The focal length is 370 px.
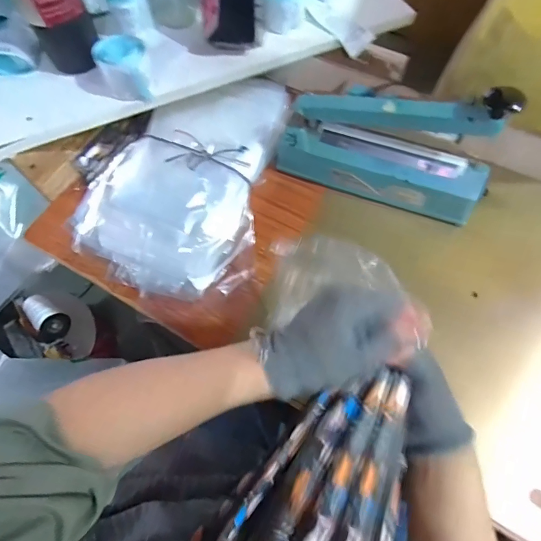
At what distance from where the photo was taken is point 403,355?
298 millimetres

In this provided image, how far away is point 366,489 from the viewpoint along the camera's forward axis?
0.920 ft

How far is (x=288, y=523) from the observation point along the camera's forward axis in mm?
277

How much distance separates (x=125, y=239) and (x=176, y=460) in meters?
0.31

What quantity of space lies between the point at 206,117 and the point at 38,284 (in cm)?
68.8

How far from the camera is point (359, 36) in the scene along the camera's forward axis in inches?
22.88

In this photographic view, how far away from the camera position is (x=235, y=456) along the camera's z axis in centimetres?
46.1

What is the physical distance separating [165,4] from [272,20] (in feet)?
0.59

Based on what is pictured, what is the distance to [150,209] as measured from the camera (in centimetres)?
54.7

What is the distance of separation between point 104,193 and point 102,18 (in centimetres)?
32.1

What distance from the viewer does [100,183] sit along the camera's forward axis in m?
0.58

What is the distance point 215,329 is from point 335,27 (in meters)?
0.50

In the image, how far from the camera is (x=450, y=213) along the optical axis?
1.824 feet

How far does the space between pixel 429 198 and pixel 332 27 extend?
30.6 cm

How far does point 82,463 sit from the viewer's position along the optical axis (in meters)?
0.26

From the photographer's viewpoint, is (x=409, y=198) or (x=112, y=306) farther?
(x=112, y=306)

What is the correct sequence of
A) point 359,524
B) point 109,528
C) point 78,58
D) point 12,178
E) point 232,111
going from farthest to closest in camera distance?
1. point 12,178
2. point 232,111
3. point 78,58
4. point 109,528
5. point 359,524

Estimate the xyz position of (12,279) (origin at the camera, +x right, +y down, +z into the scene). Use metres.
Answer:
(-0.528, 0.018, 0.763)

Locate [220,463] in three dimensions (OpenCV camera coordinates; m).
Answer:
(-0.061, 0.236, 0.455)

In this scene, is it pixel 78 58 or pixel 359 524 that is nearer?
pixel 359 524

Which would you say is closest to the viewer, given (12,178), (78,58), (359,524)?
(359,524)

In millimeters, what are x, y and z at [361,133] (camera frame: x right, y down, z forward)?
(134, -200, 546)
